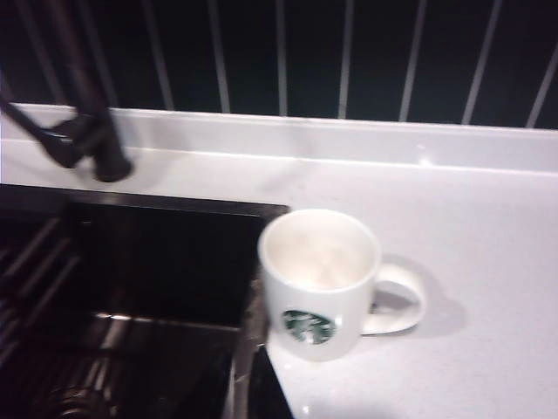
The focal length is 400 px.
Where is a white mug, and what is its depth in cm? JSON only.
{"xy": [320, 257], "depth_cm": 32.7}
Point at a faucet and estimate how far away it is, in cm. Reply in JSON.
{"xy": [88, 134], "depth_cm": 44.5}
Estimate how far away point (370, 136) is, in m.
0.514
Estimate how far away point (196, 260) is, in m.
0.496
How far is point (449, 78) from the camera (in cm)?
46.8
